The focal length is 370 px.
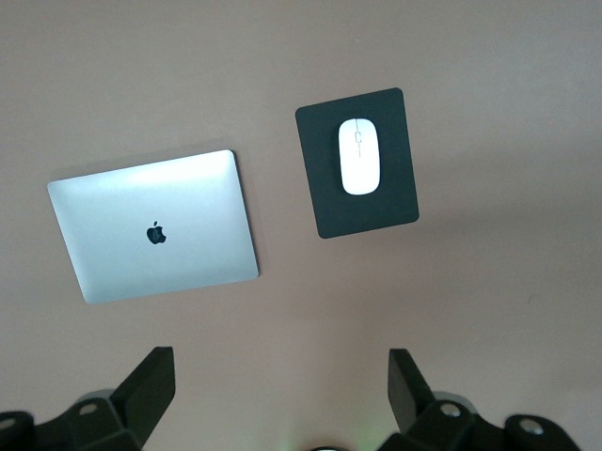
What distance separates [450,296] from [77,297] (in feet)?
2.091

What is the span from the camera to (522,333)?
24.84 inches

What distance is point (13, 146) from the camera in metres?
0.565

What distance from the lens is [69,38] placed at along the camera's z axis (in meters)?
0.529

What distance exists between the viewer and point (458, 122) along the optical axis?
552mm

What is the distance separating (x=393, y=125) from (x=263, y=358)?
0.450 meters

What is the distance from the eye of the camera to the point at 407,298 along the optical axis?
2.029 ft

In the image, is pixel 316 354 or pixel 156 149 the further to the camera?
pixel 316 354

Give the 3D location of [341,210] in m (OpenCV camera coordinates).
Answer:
(0.061, -0.030, 0.584)

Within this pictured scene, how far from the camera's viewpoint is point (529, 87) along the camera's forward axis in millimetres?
539

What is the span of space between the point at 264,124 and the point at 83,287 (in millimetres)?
411

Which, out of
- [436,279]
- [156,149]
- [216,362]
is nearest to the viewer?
[156,149]

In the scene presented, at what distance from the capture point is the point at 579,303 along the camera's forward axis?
617mm

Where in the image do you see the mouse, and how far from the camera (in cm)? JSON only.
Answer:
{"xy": [357, 155], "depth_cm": 53.6}

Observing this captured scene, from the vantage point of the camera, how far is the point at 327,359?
0.646 m

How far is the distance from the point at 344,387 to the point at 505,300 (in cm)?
32.0

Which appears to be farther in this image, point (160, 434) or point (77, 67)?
point (160, 434)

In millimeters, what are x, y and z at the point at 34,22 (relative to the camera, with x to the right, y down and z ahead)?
(-390, -301, 525)
